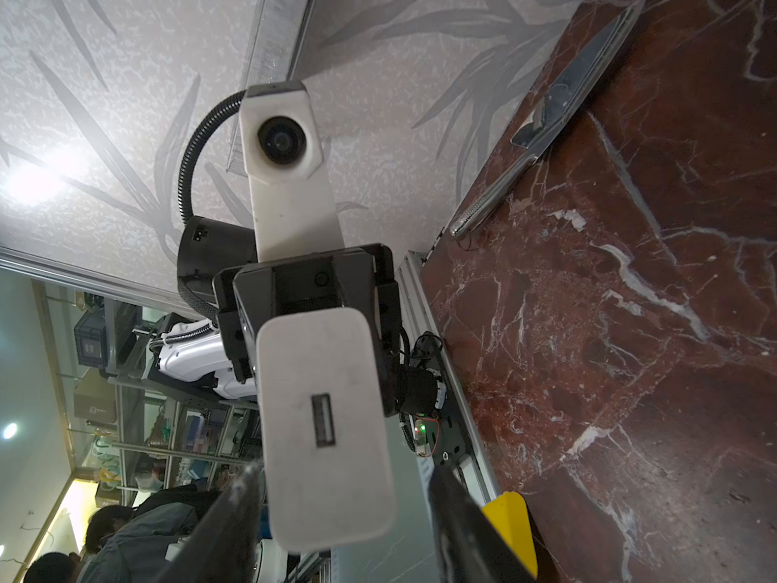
The USB port at <322, 419> sits 0.023 meters from the gripper's fingertips.
